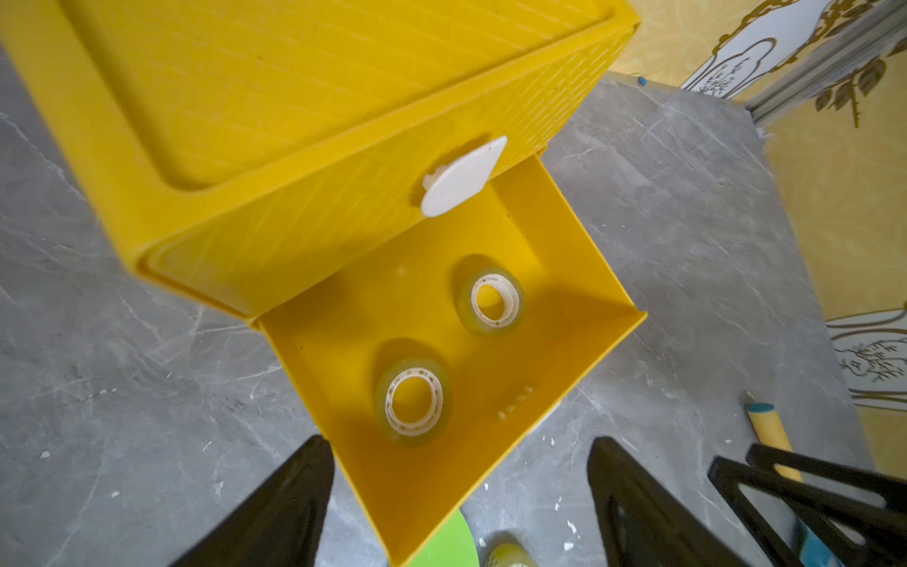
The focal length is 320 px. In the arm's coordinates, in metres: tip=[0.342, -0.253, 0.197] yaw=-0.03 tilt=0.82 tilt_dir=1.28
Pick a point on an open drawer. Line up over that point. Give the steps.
Open drawer: at (414, 402)
Where the gripper would land: (408, 419)
Gap right in the picture ≈ 0.005 m
Gap up in the picture ≈ 0.008 m
Picture right, in the arm's axes = (cos(yaw), sin(yaw)) = (cos(-0.03), sin(-0.03)) = (1.000, -0.030)
Picture up, in the arm's axes = (-sin(yaw), cos(yaw)) = (0.030, 1.000)
Move = gap right × picture right + gap up × picture up = 0.005 × (1.000, -0.030) + 0.008 × (0.030, 1.000) = (0.005, 0.008) m
Target = tip + move = (0.342, -0.253) + (0.005, 0.008) = (0.347, -0.245) m
Distance to move = √(0.005² + 0.008²) = 0.009 m
Lined up to begin with (within 0.02 m)? 0.009 < 0.02, so yes
